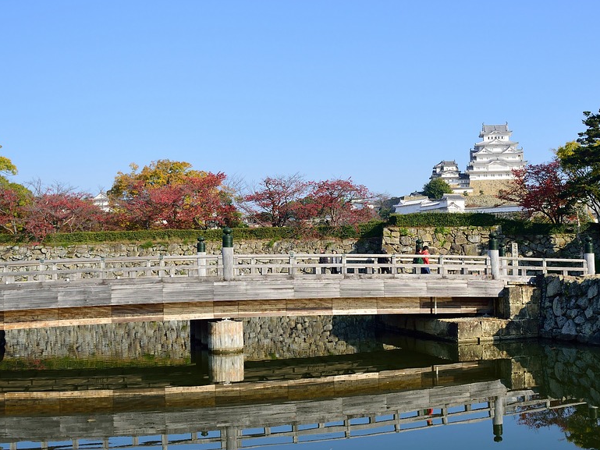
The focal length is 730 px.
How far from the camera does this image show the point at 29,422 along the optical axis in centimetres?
1239

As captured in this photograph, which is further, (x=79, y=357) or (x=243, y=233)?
(x=243, y=233)

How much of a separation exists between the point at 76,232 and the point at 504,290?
21.6 meters

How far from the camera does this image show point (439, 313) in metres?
19.4

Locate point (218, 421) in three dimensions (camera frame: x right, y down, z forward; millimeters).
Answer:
(-1280, 3143, 11829)

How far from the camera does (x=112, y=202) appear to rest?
3941 centimetres

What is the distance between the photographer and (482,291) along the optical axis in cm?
1902

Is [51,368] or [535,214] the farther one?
[535,214]

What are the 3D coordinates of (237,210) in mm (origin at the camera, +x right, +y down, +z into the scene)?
(-2996, -685, 35833)

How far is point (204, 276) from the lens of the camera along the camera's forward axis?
17646 millimetres

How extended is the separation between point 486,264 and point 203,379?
8.80 metres

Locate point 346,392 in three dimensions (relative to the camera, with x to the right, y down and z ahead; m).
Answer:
(0.89, 3.20, 13.86)

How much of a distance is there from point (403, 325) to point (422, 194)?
51.1 m

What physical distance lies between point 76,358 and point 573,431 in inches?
552

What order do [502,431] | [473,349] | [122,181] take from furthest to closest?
[122,181] > [473,349] > [502,431]

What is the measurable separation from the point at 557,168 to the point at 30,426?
25.0 meters

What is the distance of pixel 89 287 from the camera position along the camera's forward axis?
55.8ft

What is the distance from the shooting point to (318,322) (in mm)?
27770

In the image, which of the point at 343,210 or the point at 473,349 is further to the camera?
the point at 343,210

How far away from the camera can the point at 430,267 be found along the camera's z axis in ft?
65.9

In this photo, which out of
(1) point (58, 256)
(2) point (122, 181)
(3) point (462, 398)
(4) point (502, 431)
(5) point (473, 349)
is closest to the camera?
(4) point (502, 431)

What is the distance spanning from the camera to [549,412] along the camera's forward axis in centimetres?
1148

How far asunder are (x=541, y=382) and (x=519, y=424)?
316 centimetres
